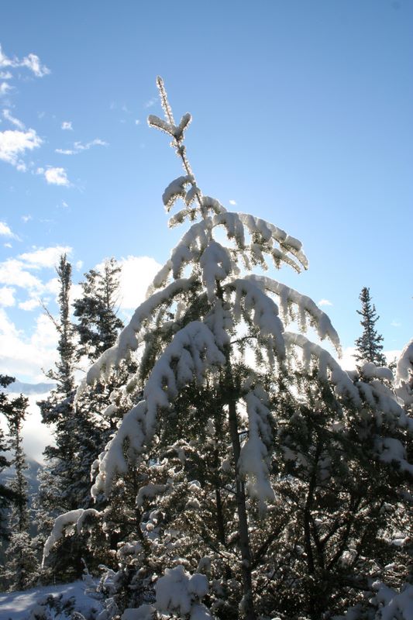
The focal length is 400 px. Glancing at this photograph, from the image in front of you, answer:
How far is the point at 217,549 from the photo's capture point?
5.45 metres

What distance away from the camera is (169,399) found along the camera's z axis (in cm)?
456

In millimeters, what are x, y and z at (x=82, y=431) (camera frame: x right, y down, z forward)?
(-5233, 5118, 17031)

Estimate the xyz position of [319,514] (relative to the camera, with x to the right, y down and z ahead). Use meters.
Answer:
(1.78, 3.22, 6.36)

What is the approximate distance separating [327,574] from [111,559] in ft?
12.2

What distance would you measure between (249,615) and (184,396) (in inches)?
101

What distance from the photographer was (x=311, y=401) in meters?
5.66

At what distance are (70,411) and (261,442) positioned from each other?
47.7 feet

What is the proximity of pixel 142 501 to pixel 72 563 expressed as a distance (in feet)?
22.5

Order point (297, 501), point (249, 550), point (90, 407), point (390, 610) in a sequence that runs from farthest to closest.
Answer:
point (90, 407), point (297, 501), point (249, 550), point (390, 610)

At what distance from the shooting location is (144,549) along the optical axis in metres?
6.59

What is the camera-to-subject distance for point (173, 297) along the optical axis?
566 centimetres

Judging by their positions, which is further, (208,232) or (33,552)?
(33,552)

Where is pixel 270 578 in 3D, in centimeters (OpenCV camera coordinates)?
(94, 390, 587)

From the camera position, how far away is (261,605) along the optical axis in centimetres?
529

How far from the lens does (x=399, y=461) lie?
532cm

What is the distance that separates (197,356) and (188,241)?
164 centimetres

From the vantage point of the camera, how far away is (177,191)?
5906 millimetres

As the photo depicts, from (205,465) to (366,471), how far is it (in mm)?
2444

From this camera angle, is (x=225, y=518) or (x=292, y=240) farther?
(x=225, y=518)

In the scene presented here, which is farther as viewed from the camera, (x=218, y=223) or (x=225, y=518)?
(x=225, y=518)

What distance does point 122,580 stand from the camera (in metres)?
6.07

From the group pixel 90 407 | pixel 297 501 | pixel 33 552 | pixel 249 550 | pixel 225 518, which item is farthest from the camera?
pixel 33 552
